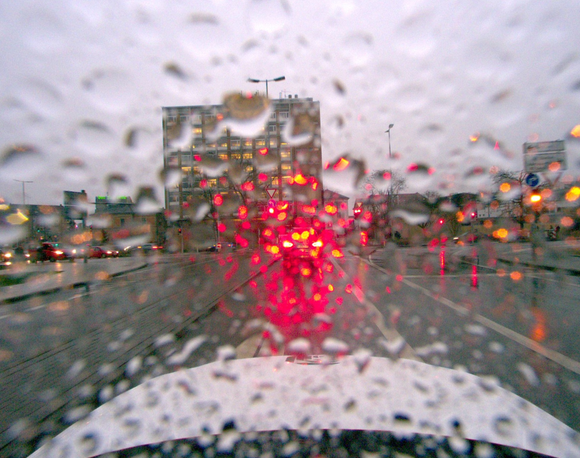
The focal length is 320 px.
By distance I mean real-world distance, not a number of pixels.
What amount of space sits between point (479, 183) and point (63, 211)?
100 ft

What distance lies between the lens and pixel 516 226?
14292mm

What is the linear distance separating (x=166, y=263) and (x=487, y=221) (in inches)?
2501

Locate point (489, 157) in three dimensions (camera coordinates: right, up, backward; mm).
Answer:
(9342, 3285, -14631)

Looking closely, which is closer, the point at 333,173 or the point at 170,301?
the point at 170,301

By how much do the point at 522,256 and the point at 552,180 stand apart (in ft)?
11.5

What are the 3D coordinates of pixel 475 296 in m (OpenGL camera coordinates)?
(4.28, -1.53, -7.18)

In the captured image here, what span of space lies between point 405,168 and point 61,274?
816 inches

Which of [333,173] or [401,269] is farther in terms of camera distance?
[333,173]

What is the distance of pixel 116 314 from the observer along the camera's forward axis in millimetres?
6529

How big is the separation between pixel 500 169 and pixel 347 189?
1182 centimetres

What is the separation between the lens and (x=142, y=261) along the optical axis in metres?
66.1

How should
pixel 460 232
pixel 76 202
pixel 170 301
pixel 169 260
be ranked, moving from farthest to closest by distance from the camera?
1. pixel 169 260
2. pixel 460 232
3. pixel 76 202
4. pixel 170 301

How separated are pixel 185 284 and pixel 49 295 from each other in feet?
14.1

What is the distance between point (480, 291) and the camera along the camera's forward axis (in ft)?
25.6

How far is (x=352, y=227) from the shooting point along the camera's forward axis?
2211 centimetres

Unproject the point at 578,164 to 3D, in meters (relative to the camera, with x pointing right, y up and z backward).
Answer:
(12.24, 2.69, -13.06)

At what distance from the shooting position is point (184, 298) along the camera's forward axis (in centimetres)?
723

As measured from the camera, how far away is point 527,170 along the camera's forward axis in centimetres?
1372

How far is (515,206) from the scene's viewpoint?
1434 centimetres

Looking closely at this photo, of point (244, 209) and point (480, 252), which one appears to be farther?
point (244, 209)

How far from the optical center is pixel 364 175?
24752 mm

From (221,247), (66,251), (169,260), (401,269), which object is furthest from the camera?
(169,260)
